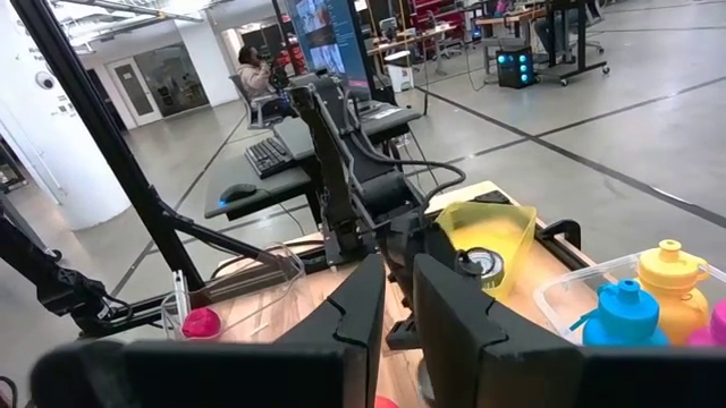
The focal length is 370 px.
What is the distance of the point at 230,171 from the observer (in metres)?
1.477

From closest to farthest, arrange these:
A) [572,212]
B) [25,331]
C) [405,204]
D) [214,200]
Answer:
[405,204], [214,200], [572,212], [25,331]

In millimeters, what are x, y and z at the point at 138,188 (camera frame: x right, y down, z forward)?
(-433, -36, 703)

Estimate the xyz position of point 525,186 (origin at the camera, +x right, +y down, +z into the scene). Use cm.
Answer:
(116.4, -15.0, 265.4)

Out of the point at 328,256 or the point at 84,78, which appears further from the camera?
the point at 328,256

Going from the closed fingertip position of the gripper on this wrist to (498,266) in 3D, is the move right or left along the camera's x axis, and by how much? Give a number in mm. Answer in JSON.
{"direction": "right", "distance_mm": 227}

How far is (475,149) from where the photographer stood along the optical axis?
3.484 meters

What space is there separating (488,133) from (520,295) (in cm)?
339.7

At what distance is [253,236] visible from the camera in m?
2.911

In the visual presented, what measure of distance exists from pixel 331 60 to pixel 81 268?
3280 millimetres

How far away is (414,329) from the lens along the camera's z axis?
44.8 cm

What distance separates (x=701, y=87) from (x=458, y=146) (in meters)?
2.234

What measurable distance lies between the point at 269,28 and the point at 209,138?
207.7cm

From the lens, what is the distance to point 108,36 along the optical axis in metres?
5.570

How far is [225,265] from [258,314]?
0.252 meters

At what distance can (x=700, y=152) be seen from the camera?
2469 mm

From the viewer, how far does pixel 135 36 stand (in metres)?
5.673

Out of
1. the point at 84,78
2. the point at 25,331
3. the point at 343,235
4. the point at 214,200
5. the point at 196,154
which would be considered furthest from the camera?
the point at 196,154

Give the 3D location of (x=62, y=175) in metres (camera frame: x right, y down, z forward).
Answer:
(-3.153, -0.336, 3.819)

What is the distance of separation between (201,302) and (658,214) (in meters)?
2.347

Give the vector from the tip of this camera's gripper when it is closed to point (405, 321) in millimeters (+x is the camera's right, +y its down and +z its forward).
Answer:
(42, 128, 364)

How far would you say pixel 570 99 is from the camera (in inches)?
158.68

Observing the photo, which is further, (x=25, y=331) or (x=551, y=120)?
(x=551, y=120)

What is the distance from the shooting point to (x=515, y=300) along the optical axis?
623 mm

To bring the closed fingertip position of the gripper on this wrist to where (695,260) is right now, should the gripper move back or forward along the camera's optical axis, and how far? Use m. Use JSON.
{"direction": "forward", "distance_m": 0.258}

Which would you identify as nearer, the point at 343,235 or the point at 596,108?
the point at 343,235

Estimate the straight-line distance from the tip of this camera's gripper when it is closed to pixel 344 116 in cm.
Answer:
44.9
